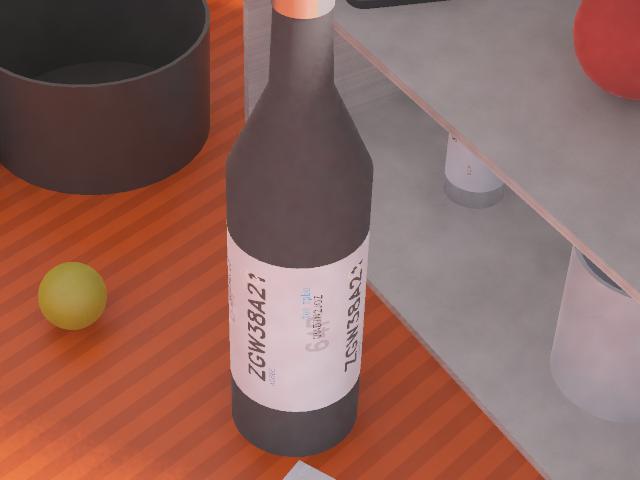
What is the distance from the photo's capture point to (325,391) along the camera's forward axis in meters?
0.76

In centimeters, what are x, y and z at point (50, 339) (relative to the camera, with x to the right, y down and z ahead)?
(-17.0, 6.3, 85.4)

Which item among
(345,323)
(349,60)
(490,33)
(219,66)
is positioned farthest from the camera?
(219,66)

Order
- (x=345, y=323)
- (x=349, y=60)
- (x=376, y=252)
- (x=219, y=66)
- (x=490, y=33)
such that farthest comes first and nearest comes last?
(x=219, y=66) → (x=349, y=60) → (x=376, y=252) → (x=490, y=33) → (x=345, y=323)

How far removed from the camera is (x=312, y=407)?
761mm

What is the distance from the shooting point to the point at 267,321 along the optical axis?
28.28 inches

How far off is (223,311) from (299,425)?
0.434 ft

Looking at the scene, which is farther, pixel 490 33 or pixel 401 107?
pixel 401 107

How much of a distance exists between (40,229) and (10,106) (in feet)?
0.28

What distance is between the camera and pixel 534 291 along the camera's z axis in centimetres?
88.9

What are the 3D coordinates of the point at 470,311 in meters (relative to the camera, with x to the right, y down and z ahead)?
(0.097, 0.046, 0.873)

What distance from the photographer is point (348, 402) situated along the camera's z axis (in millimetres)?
781

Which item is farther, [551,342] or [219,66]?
[219,66]

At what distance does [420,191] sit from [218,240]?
150mm

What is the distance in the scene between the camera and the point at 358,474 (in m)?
0.78

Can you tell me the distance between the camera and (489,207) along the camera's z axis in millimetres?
952

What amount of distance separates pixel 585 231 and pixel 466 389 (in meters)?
0.18

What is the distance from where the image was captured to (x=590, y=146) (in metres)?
0.73

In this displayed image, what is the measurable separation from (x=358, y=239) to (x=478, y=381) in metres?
0.17

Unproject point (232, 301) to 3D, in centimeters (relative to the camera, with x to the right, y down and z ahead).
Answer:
(-4.8, 3.3, 73.6)

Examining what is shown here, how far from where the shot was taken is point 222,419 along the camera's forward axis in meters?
0.81

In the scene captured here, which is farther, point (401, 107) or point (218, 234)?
point (401, 107)

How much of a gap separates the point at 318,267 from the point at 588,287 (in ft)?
0.55
